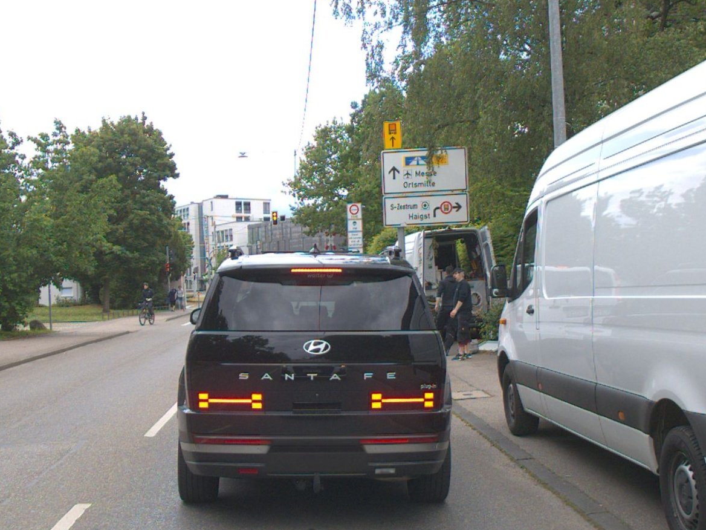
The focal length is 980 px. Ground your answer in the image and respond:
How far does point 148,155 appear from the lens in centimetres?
5885

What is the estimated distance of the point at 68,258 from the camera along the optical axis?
119 feet

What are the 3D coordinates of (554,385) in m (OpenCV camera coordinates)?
(1.66, 0.95, 8.12)

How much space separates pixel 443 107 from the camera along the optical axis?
22.5 meters

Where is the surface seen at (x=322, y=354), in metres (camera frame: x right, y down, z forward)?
(-0.19, 0.52, 5.93)

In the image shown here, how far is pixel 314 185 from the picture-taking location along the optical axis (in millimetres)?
65682

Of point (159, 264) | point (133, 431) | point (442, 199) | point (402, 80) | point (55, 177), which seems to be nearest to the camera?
point (133, 431)

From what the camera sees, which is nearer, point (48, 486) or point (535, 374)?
point (48, 486)

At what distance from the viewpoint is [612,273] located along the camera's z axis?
6629 mm

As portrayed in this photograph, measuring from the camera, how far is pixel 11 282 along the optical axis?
105 feet

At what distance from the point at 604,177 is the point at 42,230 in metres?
28.8

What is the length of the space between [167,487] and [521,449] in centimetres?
335

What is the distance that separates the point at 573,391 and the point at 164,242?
2563 inches

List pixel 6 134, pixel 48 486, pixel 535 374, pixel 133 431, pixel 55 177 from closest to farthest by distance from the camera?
pixel 48 486, pixel 535 374, pixel 133 431, pixel 6 134, pixel 55 177

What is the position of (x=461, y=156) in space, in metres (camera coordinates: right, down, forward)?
(2.53, -2.41, 22.95)

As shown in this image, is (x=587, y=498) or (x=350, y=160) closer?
(x=587, y=498)

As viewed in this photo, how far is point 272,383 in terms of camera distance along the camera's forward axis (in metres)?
6.00

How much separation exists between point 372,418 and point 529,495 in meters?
1.68

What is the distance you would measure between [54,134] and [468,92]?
18.7 metres

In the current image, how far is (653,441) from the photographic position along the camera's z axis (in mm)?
5975

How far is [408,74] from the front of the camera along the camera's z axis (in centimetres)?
2599

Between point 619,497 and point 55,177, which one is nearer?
point 619,497

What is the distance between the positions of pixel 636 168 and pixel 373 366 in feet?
6.71
